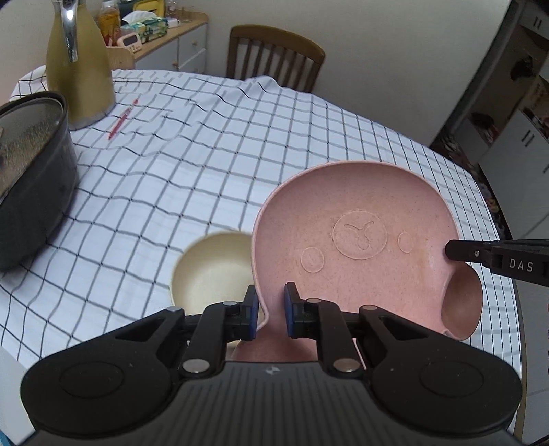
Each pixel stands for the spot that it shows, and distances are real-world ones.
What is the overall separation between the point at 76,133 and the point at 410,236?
1.831 ft

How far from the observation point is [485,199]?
6.048 ft

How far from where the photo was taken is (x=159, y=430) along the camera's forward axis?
0.036 meters

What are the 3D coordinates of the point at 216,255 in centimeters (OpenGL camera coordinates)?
(-5.8, -2.9, -26.6)

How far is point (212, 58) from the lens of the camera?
1.046 m

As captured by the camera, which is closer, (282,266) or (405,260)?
(282,266)

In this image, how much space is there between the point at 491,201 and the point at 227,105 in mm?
2548

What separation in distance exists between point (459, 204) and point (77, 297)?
0.712 meters

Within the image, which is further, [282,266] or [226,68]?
[226,68]

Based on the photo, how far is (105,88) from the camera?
376 mm

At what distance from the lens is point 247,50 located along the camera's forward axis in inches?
38.78

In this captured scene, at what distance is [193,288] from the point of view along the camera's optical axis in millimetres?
265

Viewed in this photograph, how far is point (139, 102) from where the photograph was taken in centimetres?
44.2

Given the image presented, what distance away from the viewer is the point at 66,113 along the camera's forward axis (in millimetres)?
219

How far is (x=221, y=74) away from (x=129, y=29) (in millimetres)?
652

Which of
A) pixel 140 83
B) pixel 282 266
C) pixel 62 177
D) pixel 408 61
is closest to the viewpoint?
pixel 282 266

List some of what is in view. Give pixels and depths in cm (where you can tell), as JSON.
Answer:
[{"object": "pink bear-face plate", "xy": [357, 240], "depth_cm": 19.2}, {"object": "black lidded pot", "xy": [31, 178]}, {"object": "cream bowl", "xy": [209, 271], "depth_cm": 27.8}]

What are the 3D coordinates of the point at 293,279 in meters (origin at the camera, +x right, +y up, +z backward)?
(0.015, -0.035, -0.172)
